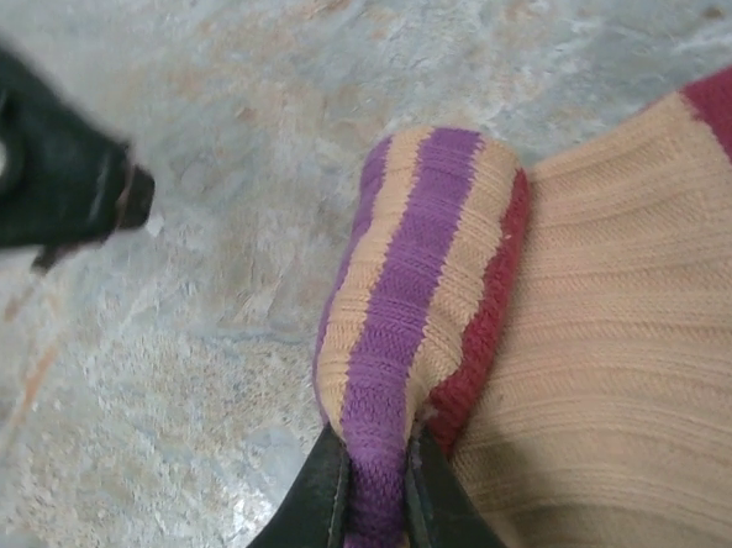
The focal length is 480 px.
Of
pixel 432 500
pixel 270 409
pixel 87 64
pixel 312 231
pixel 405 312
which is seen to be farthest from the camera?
pixel 87 64

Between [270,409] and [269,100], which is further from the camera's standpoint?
[269,100]

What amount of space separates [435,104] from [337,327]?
9.3 centimetres

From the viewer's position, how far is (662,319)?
94mm

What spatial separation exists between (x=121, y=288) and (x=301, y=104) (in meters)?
0.094

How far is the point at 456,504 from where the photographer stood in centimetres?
6.2

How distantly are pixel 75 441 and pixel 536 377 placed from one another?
13.9cm

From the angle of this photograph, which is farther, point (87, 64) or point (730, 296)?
point (87, 64)

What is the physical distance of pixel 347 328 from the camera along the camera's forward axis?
0.295ft

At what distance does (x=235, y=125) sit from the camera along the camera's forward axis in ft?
0.625

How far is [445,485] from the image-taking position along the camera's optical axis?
66 mm

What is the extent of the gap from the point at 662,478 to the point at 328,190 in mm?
114

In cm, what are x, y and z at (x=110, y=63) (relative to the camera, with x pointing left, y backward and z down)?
(14.1, -26.2, -11.6)

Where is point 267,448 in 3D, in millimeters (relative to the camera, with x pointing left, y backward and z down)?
(25, -123, 45)

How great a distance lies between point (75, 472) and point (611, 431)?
14.8 cm

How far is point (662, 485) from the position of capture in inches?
3.29

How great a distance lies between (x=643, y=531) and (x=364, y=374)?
2.16 inches

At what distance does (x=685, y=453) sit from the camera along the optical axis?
84 mm

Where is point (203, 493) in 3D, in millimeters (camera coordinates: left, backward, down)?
(42, -125, 57)

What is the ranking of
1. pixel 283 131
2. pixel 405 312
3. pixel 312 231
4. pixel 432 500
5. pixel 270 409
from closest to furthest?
pixel 432 500 < pixel 405 312 < pixel 270 409 < pixel 312 231 < pixel 283 131

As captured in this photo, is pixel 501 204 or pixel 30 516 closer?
pixel 501 204

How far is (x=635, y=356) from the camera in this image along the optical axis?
9.4cm

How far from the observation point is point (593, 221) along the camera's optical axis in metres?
0.108
